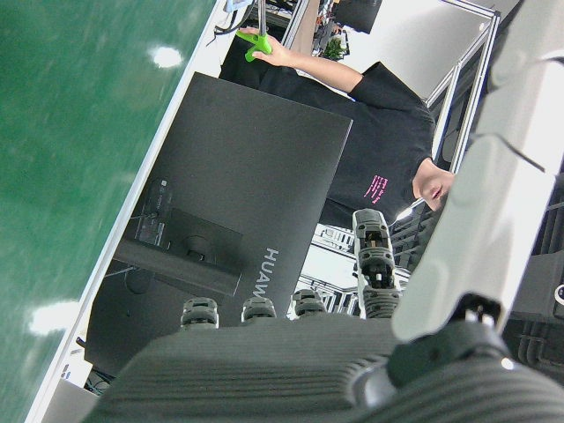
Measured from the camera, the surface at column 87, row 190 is 19.5 centimetres away.
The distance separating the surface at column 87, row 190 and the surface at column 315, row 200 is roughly 42.8 centimetres.
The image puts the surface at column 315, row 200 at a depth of 59.9 centimetres.
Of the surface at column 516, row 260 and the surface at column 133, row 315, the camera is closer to the surface at column 516, row 260.
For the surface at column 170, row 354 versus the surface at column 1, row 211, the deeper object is the surface at column 1, row 211.
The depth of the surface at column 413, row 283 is 7.9 centimetres.
